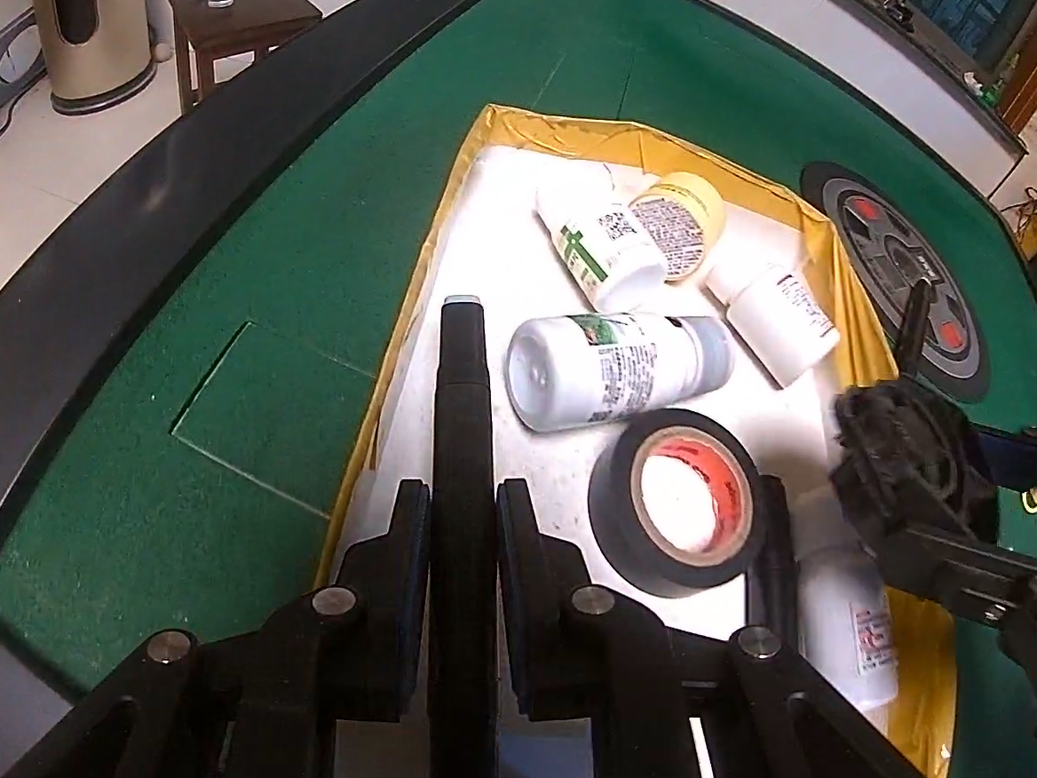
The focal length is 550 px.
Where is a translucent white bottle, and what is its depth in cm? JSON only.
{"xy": [573, 368], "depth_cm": 15.0}
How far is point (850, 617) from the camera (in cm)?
12.1
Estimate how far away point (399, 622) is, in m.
0.077
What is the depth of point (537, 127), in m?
0.218
